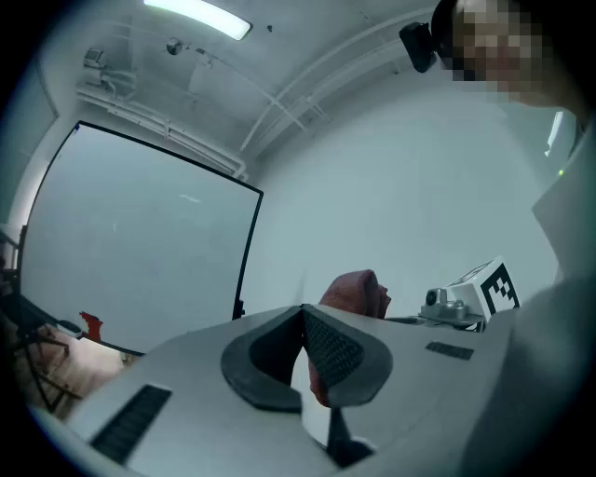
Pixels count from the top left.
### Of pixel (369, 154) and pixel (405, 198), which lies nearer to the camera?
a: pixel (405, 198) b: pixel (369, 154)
a

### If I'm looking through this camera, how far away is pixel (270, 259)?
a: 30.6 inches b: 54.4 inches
b

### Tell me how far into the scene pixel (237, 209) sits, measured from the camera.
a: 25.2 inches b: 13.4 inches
a

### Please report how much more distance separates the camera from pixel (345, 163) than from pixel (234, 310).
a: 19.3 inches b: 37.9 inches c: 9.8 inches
a

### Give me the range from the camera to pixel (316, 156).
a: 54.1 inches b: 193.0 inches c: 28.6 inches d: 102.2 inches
a

